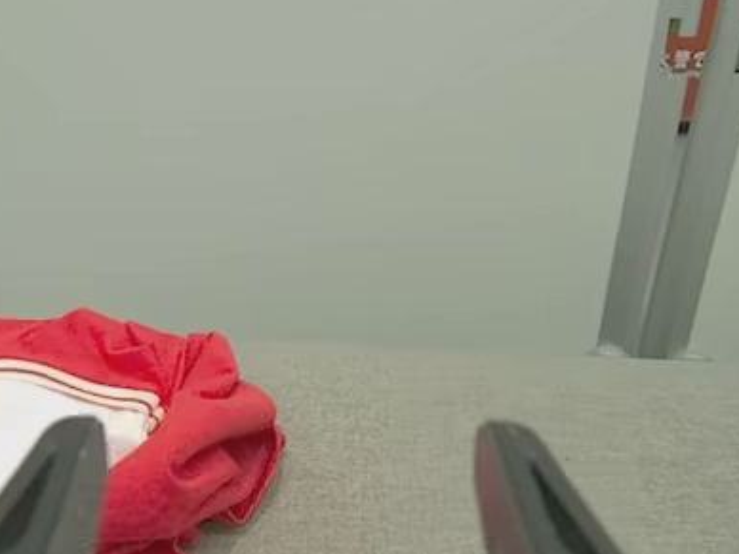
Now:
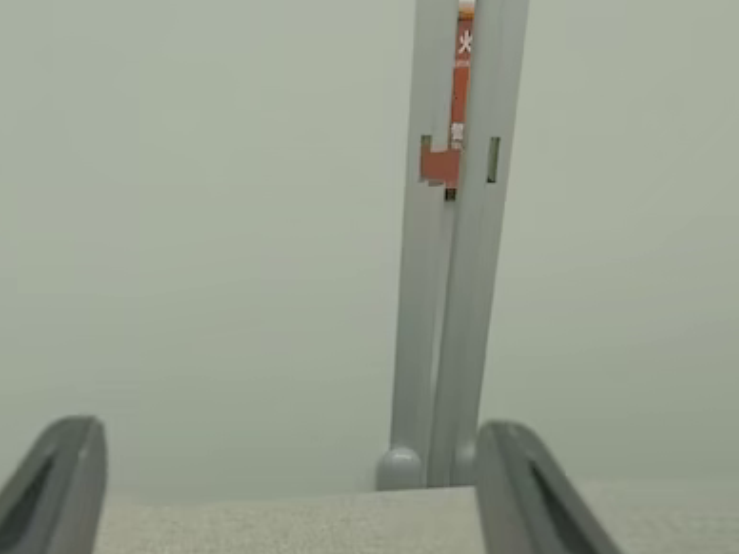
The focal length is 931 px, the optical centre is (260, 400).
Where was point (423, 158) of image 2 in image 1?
[667, 55]
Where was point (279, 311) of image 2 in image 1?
[498, 203]
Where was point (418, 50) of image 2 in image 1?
out of view
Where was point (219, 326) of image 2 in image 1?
[438, 213]
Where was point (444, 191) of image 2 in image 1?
[684, 91]
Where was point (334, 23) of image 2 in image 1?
out of view
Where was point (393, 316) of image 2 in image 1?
[614, 218]
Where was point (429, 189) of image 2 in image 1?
[669, 88]
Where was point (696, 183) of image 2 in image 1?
out of view
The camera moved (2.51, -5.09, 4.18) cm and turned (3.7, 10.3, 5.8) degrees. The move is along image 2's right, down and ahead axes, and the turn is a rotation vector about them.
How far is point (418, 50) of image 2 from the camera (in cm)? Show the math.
In image 1: out of view, so can't triangulate
Estimated depth ≈ 66.7 cm
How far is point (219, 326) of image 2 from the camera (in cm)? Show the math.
In image 1: (438, 213)
Lens distortion: small
Corrected for the turn = (438, 213) rotated by (-3.7, -10.3, -5.8) degrees = (252, 269)
Disparity in y = 269 - 326 = -57 px
Pixels from centre = 269 - 400 = -131 px
Depth = (focal length × move down - pixels from centre × move ahead) / disparity = (931 × (-5.09) - (-131) × 4.18) / (-57) = (-4738.79 - (-547.58)) / (-57) = -4191.21 / (-57) = 73.5 cm
